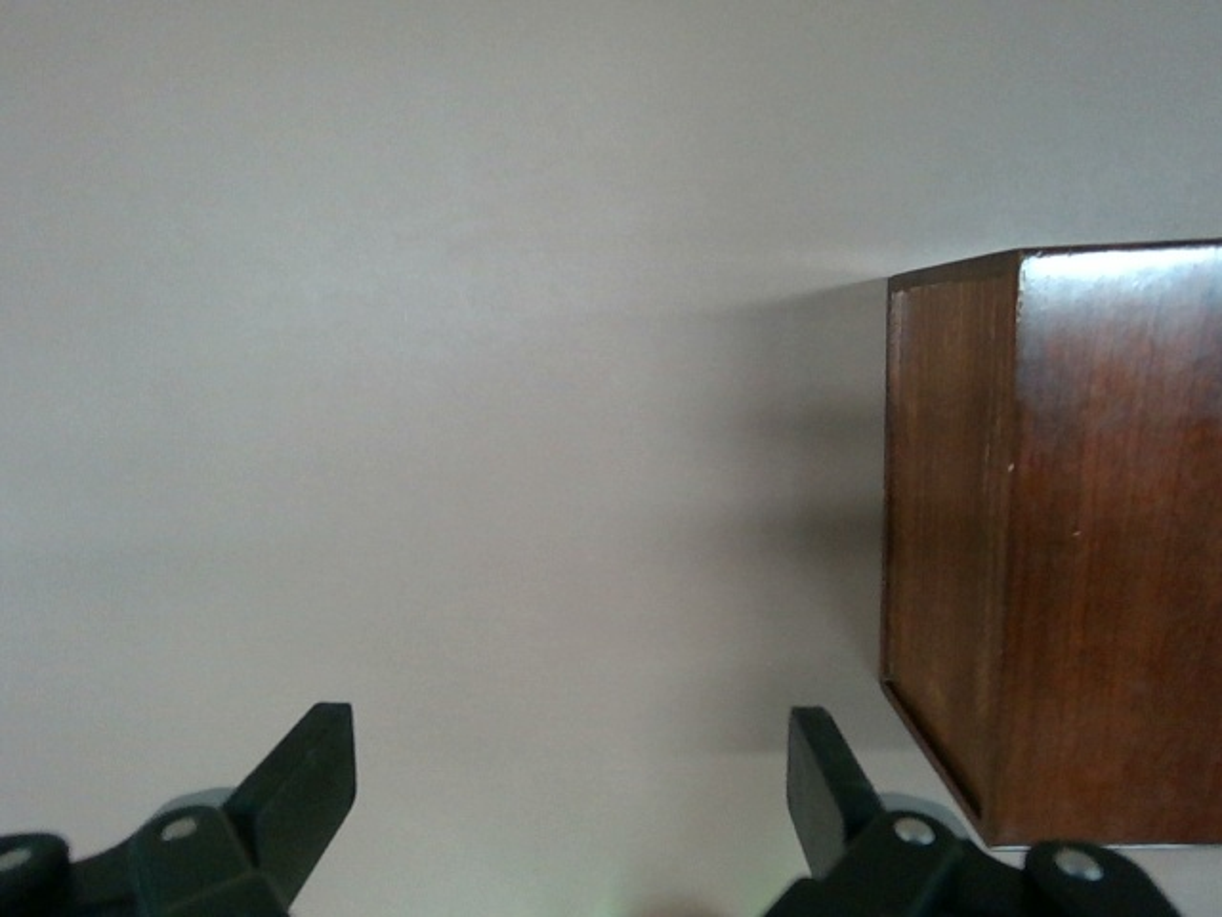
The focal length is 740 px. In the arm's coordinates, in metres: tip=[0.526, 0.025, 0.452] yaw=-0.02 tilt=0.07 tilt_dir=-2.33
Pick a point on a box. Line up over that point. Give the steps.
Box: pixel (1051, 545)
Spot straight below the gripper: (631, 464)
Offset right in the image ≈ 0.234 m
Offset up in the image ≈ -0.018 m
Image right, in the arm's axes = (cos(yaw), sin(yaw)) = (cos(-0.02), sin(-0.02)) = (1.000, -0.020)
Image up, in the arm's axes = (-sin(yaw), cos(yaw)) = (0.020, 1.000)
Move = offset right * image right + offset up * image up = 0.234 * (1.000, -0.020) + (-0.018) * (0.020, 1.000) = (0.234, -0.023) m
Goal = tip + move = (0.526, 0.025) + (0.234, -0.023) = (0.760, 0.002) m
Distance to move = sqrt(0.234^2 + (-0.023)^2) = 0.235 m
Lined up to begin with (within 0.02 m)? 0.235 >= 0.02, so no
